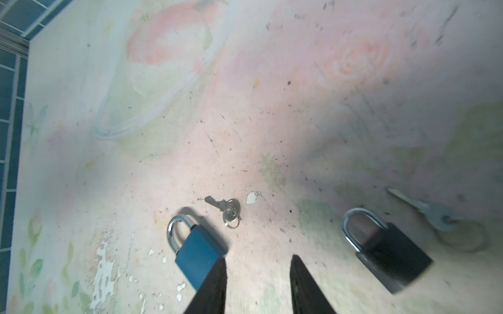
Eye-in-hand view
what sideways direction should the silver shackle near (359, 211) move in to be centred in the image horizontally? left
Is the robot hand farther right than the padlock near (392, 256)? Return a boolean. false
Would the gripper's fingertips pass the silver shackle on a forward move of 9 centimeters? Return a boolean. true
